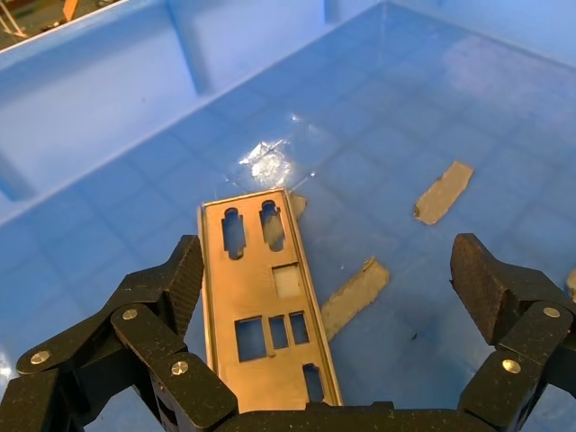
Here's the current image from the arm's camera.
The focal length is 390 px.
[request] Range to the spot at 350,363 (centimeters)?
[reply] Approx. 15.7 cm
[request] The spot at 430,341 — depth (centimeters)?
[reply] Approx. 15.8 cm
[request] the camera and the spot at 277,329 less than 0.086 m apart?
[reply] No
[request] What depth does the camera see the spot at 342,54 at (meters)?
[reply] Approx. 0.295 m
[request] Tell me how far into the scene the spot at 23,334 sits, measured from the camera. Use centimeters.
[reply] Approx. 17.7 cm
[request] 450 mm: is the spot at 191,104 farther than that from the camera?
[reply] No
